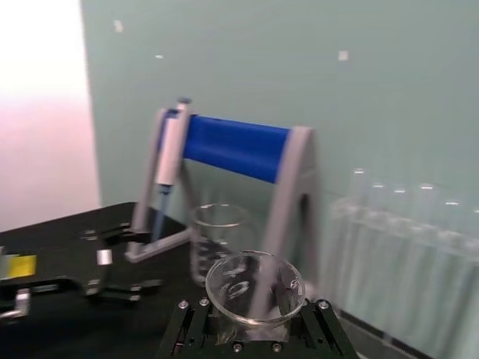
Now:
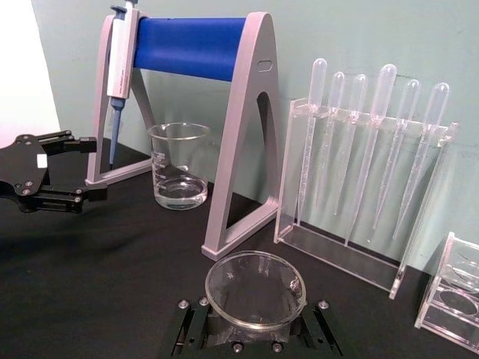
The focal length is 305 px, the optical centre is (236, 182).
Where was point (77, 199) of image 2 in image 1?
[134, 297]
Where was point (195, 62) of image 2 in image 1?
[241, 162]
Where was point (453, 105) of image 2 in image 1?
out of view
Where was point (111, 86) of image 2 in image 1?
[161, 174]
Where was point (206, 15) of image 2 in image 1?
[248, 110]
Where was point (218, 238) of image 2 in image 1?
hidden
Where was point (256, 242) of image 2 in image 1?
hidden
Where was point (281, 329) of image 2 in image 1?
on the gripper
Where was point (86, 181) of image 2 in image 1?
[128, 254]
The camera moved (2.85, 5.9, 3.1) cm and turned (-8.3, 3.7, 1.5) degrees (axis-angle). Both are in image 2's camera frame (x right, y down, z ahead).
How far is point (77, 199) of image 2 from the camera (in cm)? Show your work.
Same point in image 1: (134, 297)
Lens distortion: small
Without the rotation = (134, 297) rotated by (8.3, -3.7, -1.5) degrees = (119, 254)
Parallax in y = 254 − 199 = 55 px
Pixels from centre = 254 − 182 = 72 px
Depth = (focal length × move down − pixels from centre × move ahead) ÷ parallax = (305 × 5.9 − 72 × 3.1) ÷ 55 = (1799.5 − 223.2) ÷ 55 = 1576.3 ÷ 55 = 28.7 cm
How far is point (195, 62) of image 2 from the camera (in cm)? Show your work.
Same point in image 1: (241, 162)
Lens distortion: small
Without the rotation = (241, 162) rotated by (8.3, -3.7, -1.5) degrees = (220, 117)
Parallax in y = 117 − 62 = 55 px
Pixels from centre = 117 − 182 = -65 px
Depth = (focal length × move down − pixels from centre × move ahead) ÷ parallax = (305 × 5.9 − (-65) × 3.1) ÷ 55 = (1799.5 − (-201.5)) ÷ 55 = 2001 ÷ 55 = 36.4 cm
